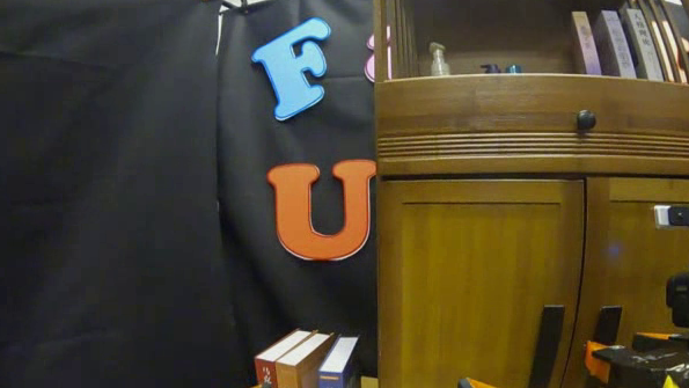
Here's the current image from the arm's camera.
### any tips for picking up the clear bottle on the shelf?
Grip it gently around the body and keep it upright, without pressing on the pump top.

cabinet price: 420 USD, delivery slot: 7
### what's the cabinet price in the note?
The cabinet price is 420 USD.

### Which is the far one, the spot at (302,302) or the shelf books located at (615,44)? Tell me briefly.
The spot at (302,302) is further away.

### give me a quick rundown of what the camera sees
A wooden cabinet with a drawer, doors and an open shelf fills the right side, next to a black cloth backdrop with big colored letters on it. Some books stand at the bottom of the frame and more are on the shelf, along with a clear pump bottle. Black and orange hardware, probably part of the gripper, pokes in at the lower right.

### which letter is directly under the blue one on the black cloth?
The orange-red U is below it.

